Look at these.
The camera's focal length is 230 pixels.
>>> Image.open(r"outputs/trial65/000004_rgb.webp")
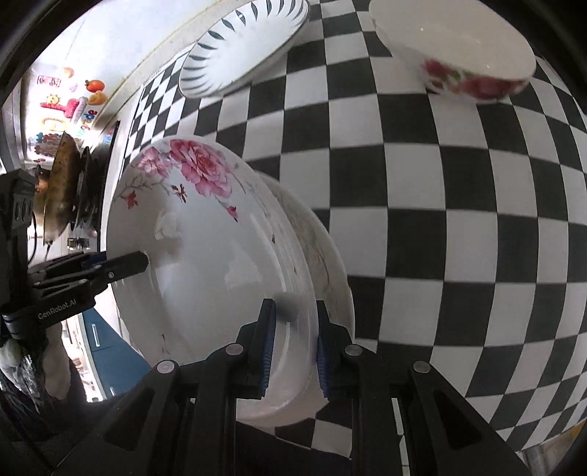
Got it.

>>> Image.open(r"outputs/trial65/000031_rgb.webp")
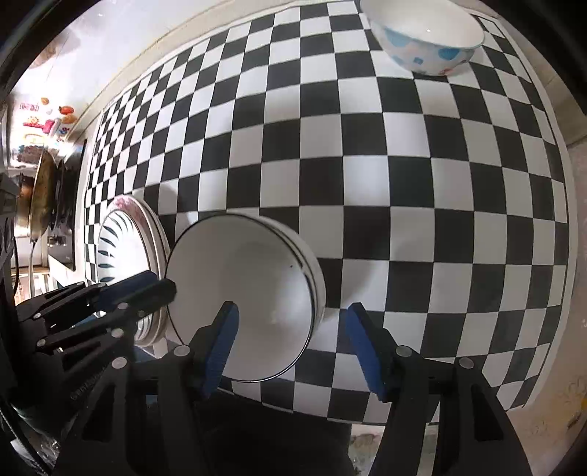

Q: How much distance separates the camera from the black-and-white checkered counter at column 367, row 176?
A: 15.1cm.
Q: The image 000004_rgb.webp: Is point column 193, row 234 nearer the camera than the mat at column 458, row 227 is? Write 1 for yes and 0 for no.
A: 0
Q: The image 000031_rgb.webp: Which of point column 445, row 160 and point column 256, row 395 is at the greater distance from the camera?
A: Point column 256, row 395.
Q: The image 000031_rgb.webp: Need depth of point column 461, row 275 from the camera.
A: 12.9cm.
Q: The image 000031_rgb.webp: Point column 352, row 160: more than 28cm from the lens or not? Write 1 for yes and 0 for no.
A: 0
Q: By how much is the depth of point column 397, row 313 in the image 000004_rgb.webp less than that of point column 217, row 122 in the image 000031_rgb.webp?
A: 5.4cm.
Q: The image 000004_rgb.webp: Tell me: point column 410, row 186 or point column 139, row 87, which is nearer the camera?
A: Point column 410, row 186.
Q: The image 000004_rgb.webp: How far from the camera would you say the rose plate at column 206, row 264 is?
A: 14.9cm.
